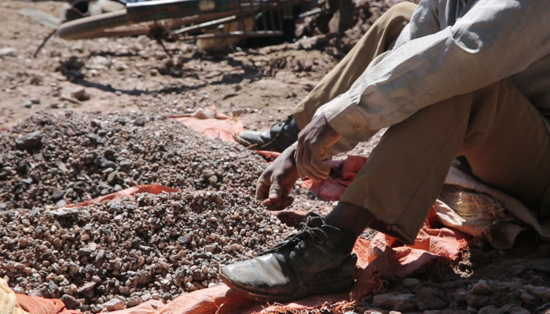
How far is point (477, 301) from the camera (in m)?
2.850
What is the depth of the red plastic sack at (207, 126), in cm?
436.4
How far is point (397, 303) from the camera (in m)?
2.892
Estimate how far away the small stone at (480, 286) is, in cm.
286.7
